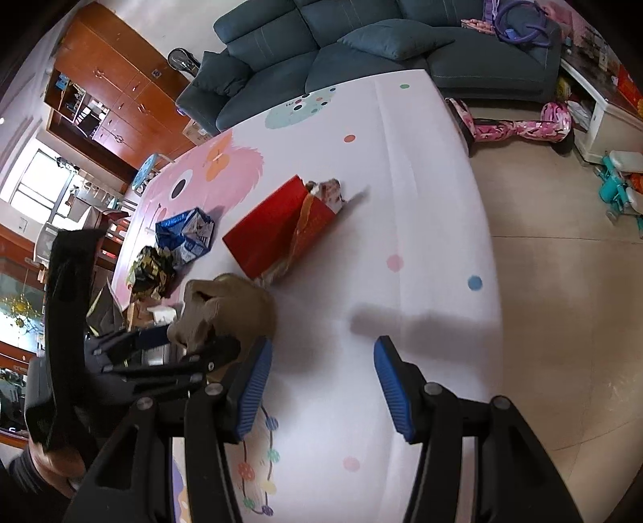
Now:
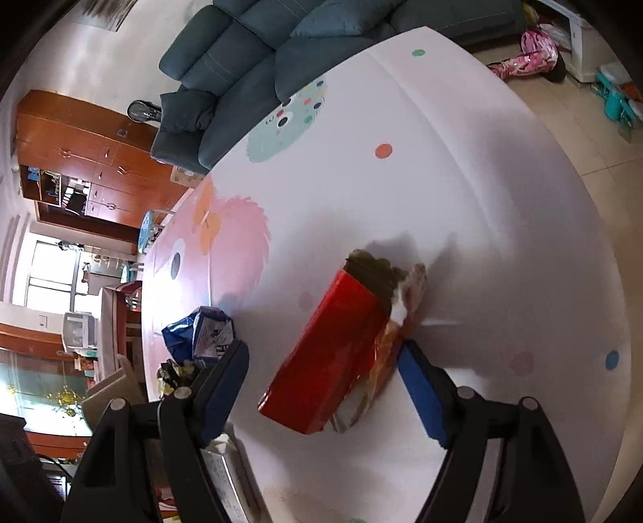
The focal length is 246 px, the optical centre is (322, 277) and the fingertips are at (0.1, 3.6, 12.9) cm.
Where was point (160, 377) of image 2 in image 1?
[142, 254]
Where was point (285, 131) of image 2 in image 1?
[296, 114]
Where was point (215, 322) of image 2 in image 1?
[202, 221]
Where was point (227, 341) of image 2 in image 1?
[206, 234]
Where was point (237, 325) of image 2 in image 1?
[217, 227]
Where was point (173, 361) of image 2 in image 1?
[156, 245]
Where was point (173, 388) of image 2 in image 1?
[151, 259]
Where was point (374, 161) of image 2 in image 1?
[342, 143]
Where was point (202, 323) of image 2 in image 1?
[193, 216]
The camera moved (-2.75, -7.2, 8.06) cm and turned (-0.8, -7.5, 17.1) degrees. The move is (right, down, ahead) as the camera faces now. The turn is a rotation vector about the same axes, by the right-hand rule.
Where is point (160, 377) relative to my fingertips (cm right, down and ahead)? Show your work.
In image 1: (142, 254)
Lens distortion: too large to triangulate
Estimated depth ≈ 19.7 cm
Right of the camera ≈ -16.6 cm
Down from the camera ≈ 10.3 cm
Offset = (right, down, depth) - fingertips = (-16.6, 10.3, 19.7) - (0.1, 3.6, 12.9) = (-16.7, 6.7, 6.8) cm
Between the fingers? no
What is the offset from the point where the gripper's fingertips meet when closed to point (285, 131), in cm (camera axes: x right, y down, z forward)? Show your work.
In image 1: (296, 114)
Lens distortion: too large to triangulate
Estimated depth ≈ 21.4 cm
Right of the camera ≈ -3.7 cm
Down from the camera ≈ -14.6 cm
Offset = (right, down, depth) - fingertips = (-3.7, -14.6, 21.4) - (0.1, 3.6, 12.9) = (-3.8, -18.2, 8.5) cm
Between the fingers? no
